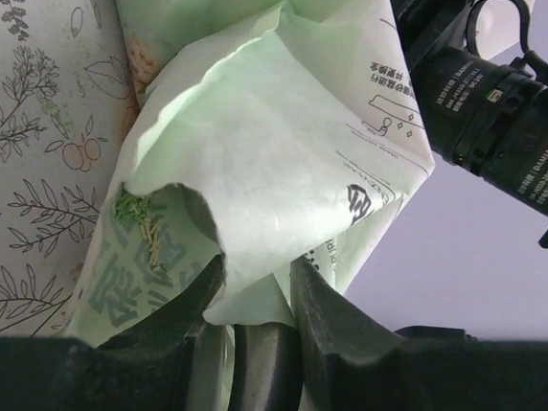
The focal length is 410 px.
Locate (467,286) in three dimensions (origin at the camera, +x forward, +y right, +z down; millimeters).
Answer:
(653, 307, 129)

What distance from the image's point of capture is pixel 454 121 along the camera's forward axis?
0.22 meters

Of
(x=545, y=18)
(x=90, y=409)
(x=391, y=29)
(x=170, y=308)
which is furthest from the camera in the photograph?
(x=545, y=18)

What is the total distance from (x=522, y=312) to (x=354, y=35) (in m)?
0.66

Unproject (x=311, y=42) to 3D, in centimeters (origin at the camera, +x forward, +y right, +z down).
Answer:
(15.4, 1.4, -6.1)

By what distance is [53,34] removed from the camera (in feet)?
0.44

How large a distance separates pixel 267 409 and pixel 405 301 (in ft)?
2.12

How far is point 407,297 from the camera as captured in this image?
68.5 centimetres

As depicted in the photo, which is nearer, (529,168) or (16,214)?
(16,214)

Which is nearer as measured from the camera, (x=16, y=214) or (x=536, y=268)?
(x=16, y=214)

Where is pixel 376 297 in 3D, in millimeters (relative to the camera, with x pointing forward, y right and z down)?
(698, 173, 156)

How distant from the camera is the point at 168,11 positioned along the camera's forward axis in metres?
0.16

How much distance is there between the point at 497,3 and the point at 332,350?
266 millimetres

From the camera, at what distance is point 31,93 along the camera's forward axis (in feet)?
0.41

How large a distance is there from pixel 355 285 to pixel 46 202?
24.51 inches

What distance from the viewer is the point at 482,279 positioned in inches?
25.26

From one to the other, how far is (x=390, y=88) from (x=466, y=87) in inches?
3.66

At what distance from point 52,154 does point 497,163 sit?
20.3 cm

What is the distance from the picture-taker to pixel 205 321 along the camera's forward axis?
87 mm

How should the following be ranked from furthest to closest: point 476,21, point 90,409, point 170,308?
point 476,21
point 170,308
point 90,409

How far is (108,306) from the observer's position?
0.426 feet

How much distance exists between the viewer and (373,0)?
0.481ft

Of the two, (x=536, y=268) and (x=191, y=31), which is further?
(x=536, y=268)
